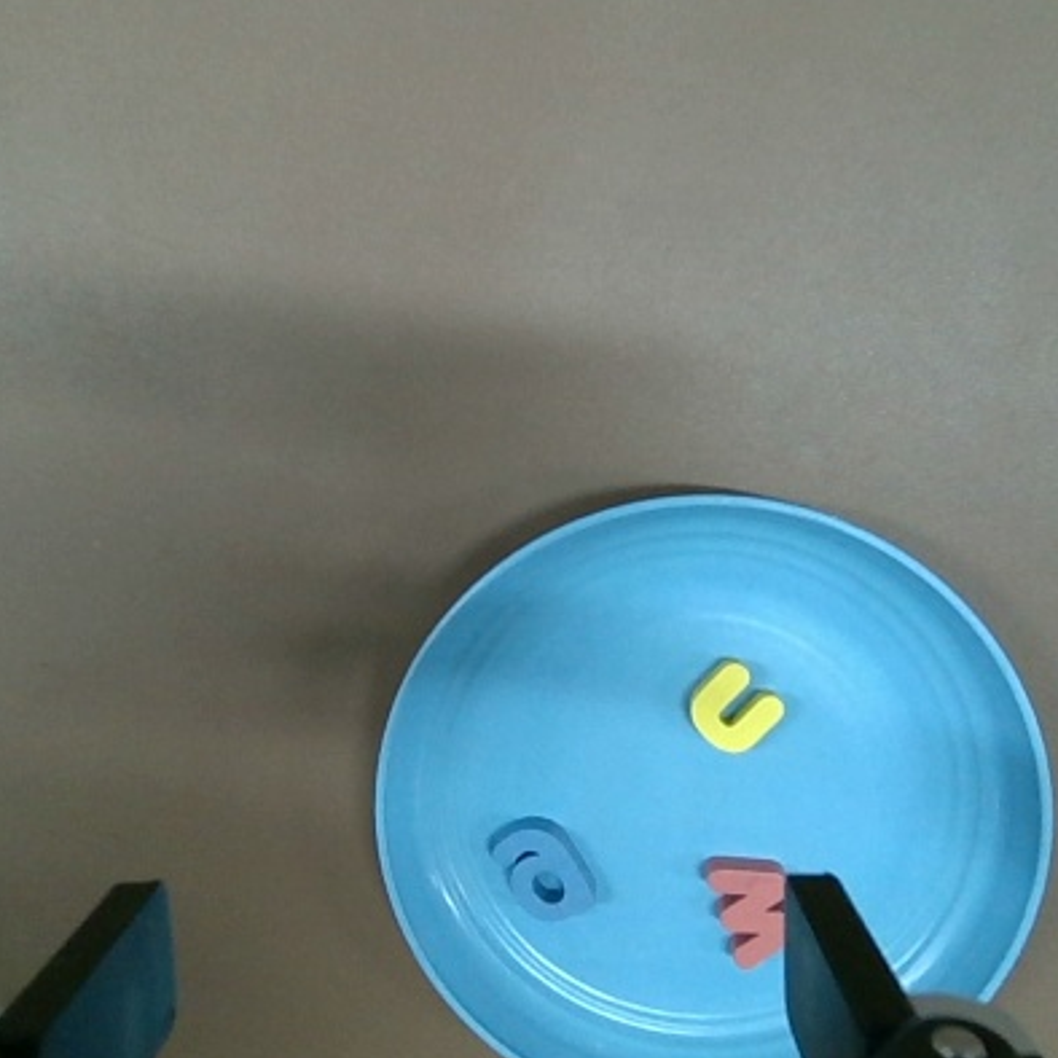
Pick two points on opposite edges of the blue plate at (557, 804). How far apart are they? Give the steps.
True size ≈ 19.5 cm
Edge pixels: (430, 978), (983, 627)
Apparent size = sqrt((983 - 430)^2 + (978 - 627)^2) = 655 px
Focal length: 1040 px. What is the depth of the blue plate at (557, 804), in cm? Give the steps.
Depth = focal length * true size / apparent size = 1040 * 19.5 / 655 = 31.0 cm
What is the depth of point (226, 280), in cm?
31.9
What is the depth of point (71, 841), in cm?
35.2
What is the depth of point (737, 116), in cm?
29.8
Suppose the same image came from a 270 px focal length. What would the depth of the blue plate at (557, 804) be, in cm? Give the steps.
Depth = focal length * true size / apparent size = 270 * 19.5 / 655 = 8.0 cm
